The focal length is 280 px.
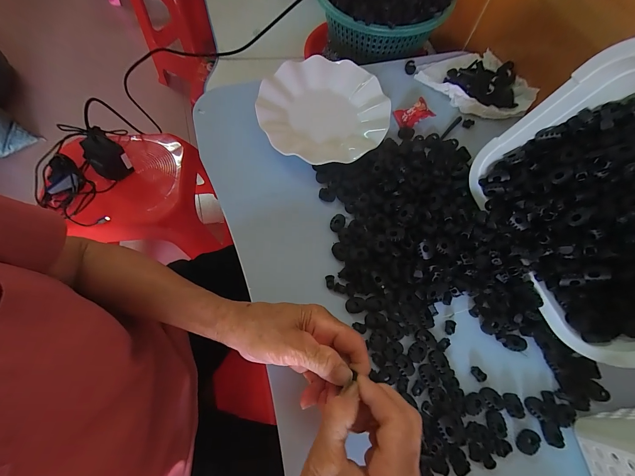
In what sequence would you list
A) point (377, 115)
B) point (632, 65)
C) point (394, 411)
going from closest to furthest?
point (394, 411) < point (632, 65) < point (377, 115)

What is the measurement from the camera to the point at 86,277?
11.28 inches

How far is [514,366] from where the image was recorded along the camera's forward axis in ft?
0.958

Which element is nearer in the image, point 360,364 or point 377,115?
point 360,364

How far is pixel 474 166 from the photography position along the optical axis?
33.8cm

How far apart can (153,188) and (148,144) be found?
5.28 inches

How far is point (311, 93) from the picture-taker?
0.429 meters

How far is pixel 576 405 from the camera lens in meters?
0.275

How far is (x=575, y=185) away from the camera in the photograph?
28.9cm

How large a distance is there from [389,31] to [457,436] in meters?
0.526

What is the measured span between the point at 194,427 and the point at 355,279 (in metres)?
0.282

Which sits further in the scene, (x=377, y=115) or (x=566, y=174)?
(x=377, y=115)

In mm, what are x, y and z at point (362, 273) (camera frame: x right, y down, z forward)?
(51, 40, 313)

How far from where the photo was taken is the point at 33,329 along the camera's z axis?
195mm

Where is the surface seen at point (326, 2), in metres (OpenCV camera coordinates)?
(0.015, -0.399, 0.471)

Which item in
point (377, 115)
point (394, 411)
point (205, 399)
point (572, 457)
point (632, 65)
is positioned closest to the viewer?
point (394, 411)

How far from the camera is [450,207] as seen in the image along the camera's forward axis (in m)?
0.340

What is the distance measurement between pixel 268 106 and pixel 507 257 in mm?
358

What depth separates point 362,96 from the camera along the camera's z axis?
1.354 feet

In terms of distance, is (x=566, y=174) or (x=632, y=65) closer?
(x=632, y=65)

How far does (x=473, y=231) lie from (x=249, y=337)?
262 millimetres

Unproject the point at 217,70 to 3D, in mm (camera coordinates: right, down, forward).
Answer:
(-214, -360, 596)

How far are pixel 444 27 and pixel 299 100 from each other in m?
0.357
